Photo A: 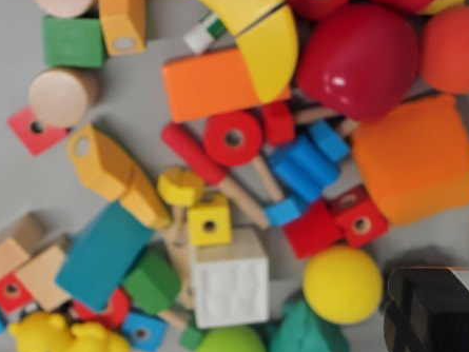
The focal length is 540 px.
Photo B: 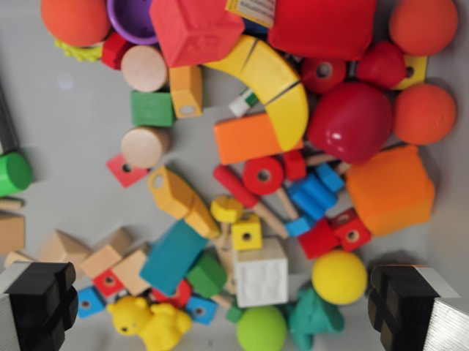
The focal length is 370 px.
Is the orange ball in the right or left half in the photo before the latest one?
Right

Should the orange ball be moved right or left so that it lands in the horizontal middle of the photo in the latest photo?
Left

